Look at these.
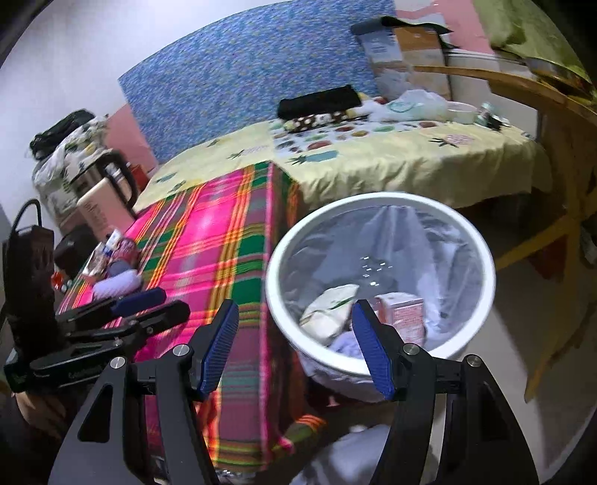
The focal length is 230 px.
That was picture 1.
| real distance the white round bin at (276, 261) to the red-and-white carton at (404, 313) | 14.5 cm |
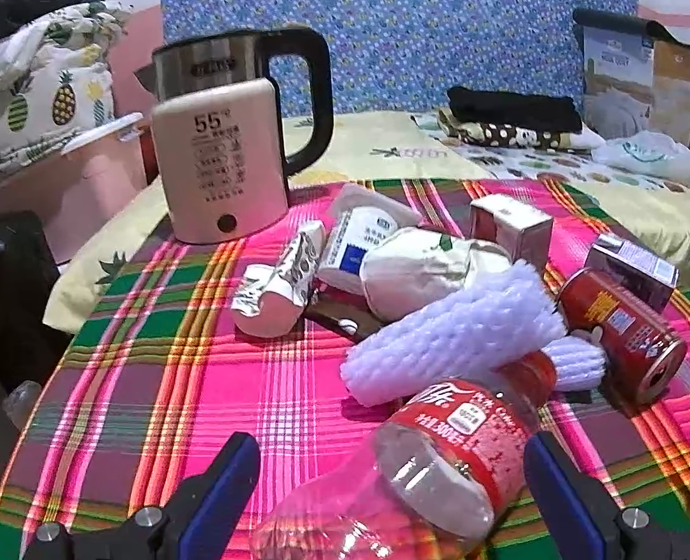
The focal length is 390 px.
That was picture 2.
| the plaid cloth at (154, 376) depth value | 23.3 cm |
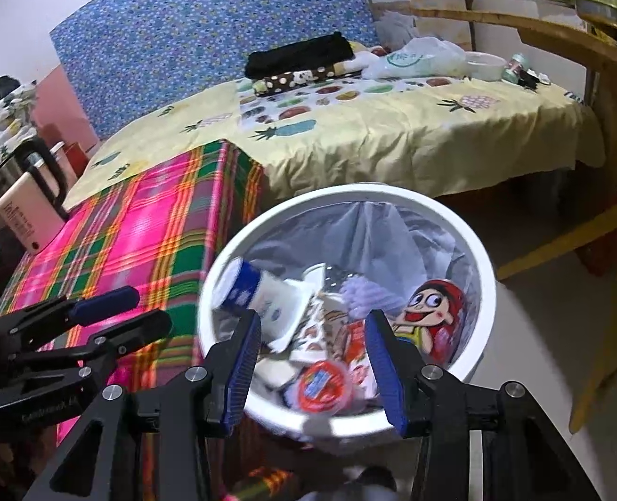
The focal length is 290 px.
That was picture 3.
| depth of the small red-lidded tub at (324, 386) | 18.5 cm |
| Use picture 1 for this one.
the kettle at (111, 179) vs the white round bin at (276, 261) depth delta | 19.7 cm |
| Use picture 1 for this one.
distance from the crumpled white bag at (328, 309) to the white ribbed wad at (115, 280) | 32.5 cm |
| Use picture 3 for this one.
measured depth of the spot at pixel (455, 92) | 66.4 cm |
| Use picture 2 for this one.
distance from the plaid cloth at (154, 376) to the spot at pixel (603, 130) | 163.8 cm |
